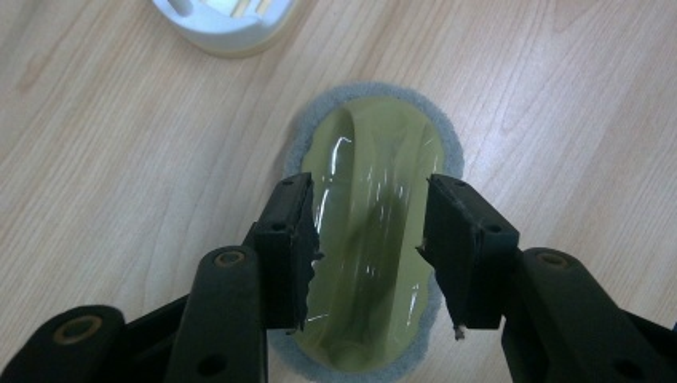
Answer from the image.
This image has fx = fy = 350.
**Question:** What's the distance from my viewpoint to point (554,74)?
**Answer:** 177 mm.

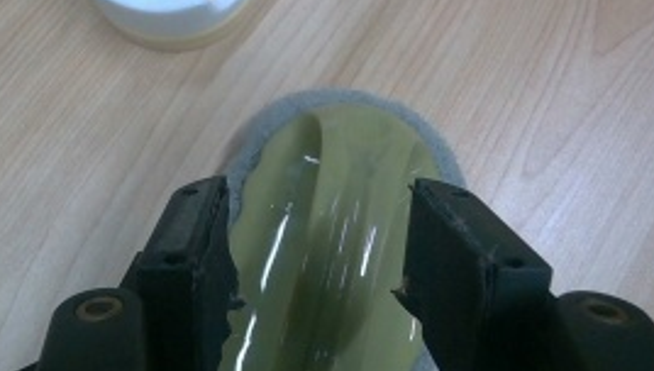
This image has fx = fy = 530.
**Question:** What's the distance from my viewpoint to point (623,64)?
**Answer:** 218 mm.

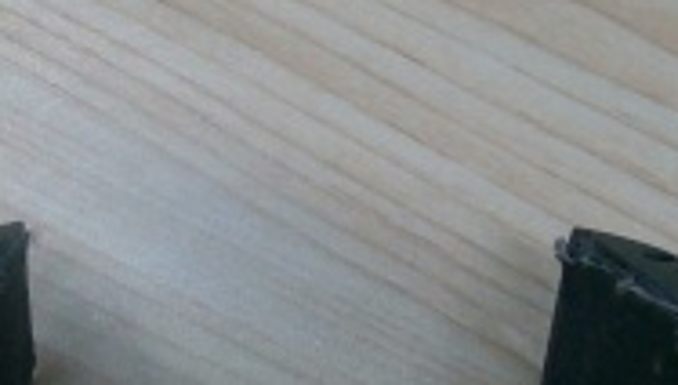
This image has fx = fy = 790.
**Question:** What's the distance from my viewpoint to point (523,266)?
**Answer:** 119 mm.

